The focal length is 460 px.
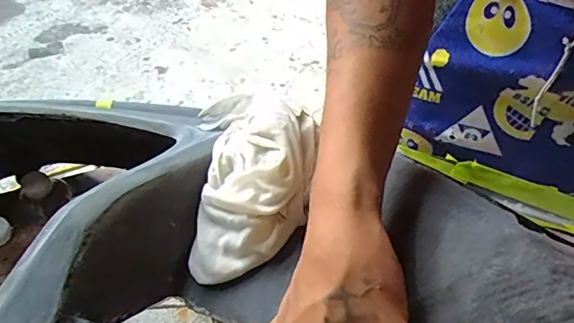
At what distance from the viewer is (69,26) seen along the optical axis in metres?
1.746

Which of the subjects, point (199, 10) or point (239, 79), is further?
point (199, 10)

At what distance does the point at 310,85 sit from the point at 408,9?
129.2 centimetres

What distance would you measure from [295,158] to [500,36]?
0.275 metres

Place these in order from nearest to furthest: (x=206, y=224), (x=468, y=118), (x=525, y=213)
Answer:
(x=206, y=224) → (x=525, y=213) → (x=468, y=118)

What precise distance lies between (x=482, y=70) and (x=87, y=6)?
1.745 metres

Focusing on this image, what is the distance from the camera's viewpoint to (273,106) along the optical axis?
1.514 meters

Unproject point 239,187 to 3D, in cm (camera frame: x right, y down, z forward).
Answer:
(-3.3, 1.8, 32.5)

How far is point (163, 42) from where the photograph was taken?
1.695 meters

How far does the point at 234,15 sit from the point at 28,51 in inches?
30.32

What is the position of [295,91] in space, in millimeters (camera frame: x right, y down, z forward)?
(30, -239, 1585)

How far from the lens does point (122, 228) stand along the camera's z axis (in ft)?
0.982

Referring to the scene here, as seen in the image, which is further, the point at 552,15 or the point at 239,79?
the point at 239,79

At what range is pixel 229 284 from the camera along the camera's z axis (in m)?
0.328

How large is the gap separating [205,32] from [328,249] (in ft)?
5.302

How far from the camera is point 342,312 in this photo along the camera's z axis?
0.234m

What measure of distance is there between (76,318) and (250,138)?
6.23 inches

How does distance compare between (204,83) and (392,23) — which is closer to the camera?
(392,23)

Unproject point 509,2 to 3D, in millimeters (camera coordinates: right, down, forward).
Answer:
(213, -152, 445)

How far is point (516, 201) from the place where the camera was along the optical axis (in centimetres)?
40.1

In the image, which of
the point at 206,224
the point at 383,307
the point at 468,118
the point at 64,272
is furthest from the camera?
the point at 468,118

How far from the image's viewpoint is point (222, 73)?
5.314ft

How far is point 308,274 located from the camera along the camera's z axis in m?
0.243
